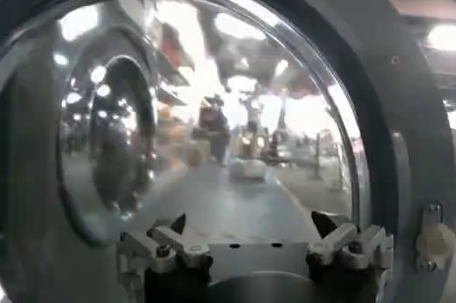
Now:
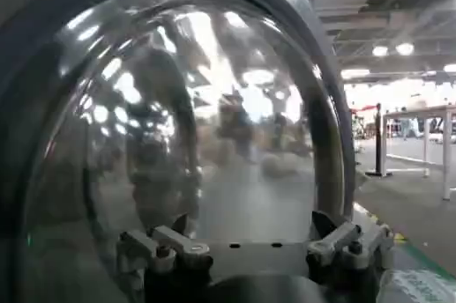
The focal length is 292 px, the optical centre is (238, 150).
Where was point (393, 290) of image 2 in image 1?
hidden
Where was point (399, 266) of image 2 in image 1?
hidden
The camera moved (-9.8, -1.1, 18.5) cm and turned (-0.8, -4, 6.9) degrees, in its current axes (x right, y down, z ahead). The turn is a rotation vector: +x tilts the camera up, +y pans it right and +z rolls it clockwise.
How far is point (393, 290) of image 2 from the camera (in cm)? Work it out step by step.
In image 1: hidden, so can't triangulate
Depth by eye ≈ 108.6 cm
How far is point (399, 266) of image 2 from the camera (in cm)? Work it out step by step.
In image 1: hidden, so can't triangulate
Depth by eye ≈ 127.6 cm
